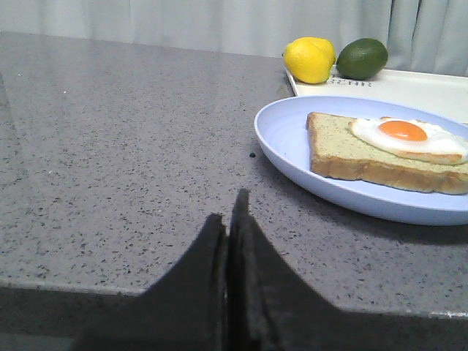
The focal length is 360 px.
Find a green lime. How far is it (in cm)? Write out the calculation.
Pixel: (363, 58)
Endpoints: (338, 58), (387, 58)
Apparent size = 387 − 338 = 49 px
Real size ≈ 8.0 cm
Distance = focal length × real size ÷ apparent size = 360 × 8.0 ÷ 49 = 58.8 cm
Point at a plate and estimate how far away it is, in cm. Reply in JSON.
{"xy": [280, 122], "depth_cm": 37.6}
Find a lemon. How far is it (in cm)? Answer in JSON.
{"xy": [308, 56], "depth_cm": 54.1}
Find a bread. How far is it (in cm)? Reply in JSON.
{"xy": [340, 156], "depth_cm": 29.0}
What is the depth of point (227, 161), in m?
0.321
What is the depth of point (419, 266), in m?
0.219
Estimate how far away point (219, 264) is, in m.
0.094
